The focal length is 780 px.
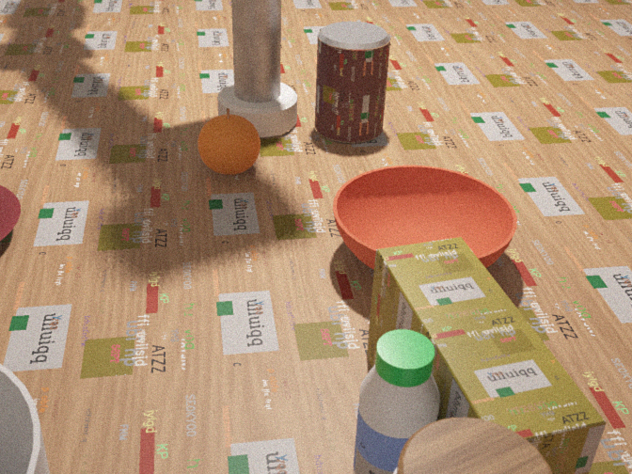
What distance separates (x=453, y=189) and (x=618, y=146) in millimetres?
260

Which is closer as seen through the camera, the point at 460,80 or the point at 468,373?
the point at 468,373

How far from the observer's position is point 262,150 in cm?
80.9

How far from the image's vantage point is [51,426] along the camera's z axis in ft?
1.621

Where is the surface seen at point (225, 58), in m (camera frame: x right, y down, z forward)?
(-0.118, -0.232, 1.014)

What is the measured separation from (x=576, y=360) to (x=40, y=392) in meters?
0.372

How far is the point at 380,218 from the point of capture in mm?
686

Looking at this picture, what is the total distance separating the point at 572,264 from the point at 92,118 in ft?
1.728

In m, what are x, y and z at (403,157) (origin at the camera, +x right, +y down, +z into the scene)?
(0.091, -0.082, 0.805)

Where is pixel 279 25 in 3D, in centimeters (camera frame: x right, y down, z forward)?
(-3.7, -21.5, 79.3)

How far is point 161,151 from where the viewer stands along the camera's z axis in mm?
799

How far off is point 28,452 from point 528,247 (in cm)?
43.7

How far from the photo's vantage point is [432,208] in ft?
2.279

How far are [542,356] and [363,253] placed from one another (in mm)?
200

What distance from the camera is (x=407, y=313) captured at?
46.3cm

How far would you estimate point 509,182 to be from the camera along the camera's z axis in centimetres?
76.8

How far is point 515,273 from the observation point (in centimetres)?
64.5

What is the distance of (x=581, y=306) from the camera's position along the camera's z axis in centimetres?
61.2

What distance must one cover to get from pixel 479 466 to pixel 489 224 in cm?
37.5
